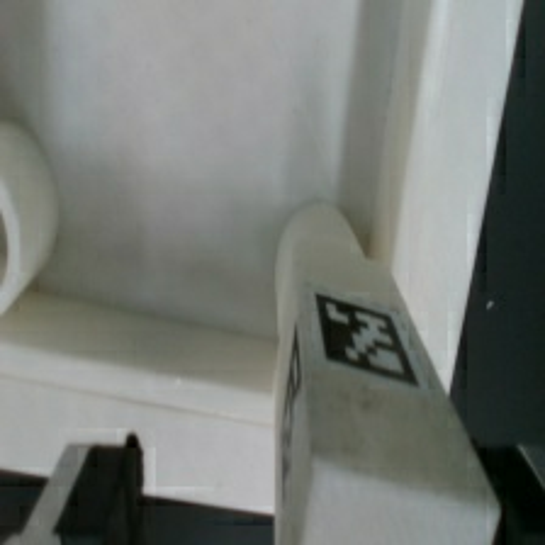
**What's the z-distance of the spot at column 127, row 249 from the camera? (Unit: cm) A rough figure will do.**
Depth: 15 cm.

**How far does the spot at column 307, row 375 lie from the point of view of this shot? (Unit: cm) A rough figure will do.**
Maybe 8 cm.

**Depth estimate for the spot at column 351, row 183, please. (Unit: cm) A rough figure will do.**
The spot at column 351, row 183 sits about 15 cm away.

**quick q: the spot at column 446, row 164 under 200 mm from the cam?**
yes

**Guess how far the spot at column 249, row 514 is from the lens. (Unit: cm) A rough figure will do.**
17 cm, roughly.

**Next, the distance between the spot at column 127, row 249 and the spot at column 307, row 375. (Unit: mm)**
Roughly 94 mm in a straight line.

